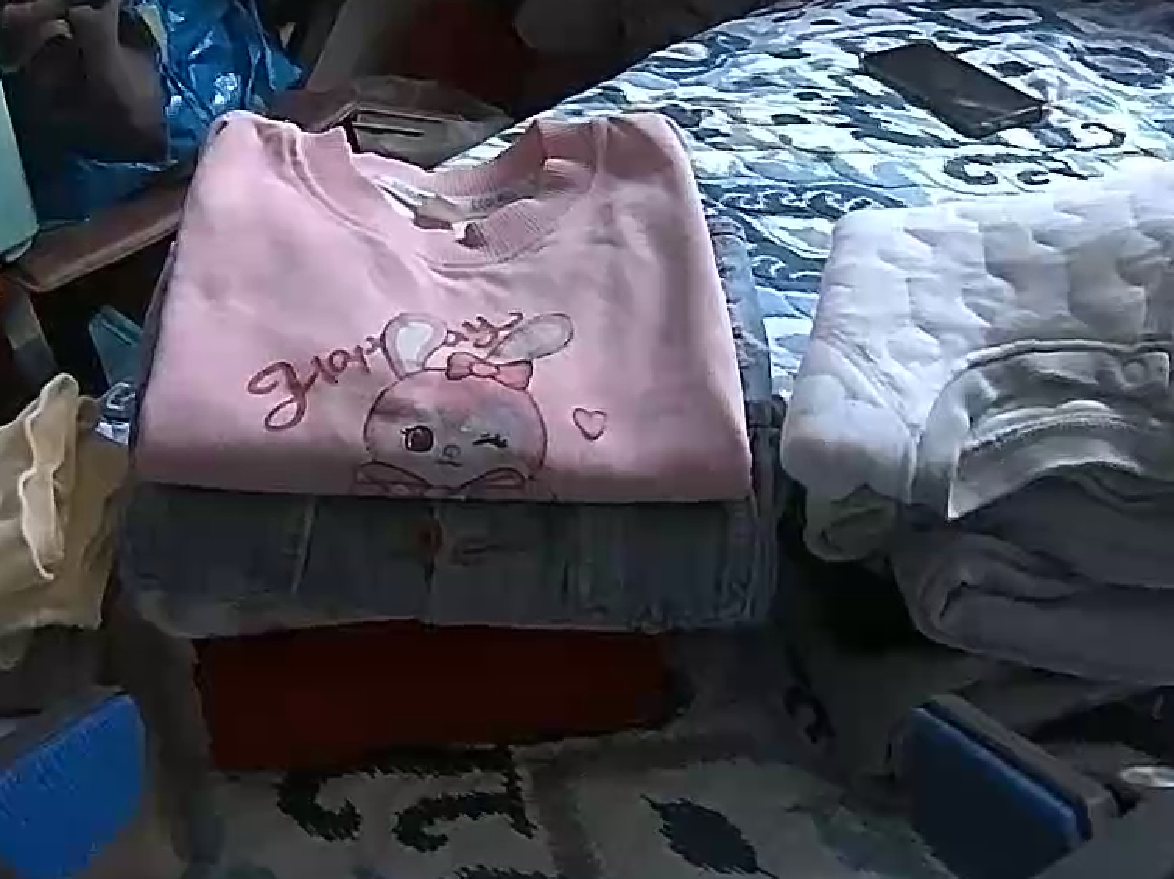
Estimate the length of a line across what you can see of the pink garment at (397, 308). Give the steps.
Actual size ≈ 19.0 cm
Edge pixels: (165, 308), (724, 308)
Apparent size = 724 − 165 = 559 px
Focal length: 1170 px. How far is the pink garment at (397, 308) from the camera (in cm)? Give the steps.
Distance from the camera = focal length × actual size / apparent size = 1170 × 19.0 / 559 = 39.8 cm
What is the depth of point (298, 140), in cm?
44.6
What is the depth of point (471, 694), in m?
0.435
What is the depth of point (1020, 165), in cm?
73.3
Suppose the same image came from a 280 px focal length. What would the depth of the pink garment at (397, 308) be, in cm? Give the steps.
Distance from the camera = focal length × actual size / apparent size = 280 × 19.0 / 559 = 9.5 cm
